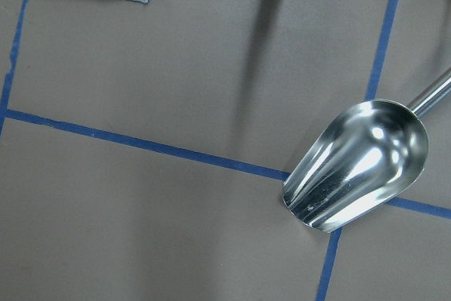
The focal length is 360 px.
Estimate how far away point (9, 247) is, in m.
0.42
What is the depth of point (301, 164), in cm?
37.1
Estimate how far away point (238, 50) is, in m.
0.40
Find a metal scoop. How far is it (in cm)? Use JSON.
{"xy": [370, 153], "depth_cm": 36.3}
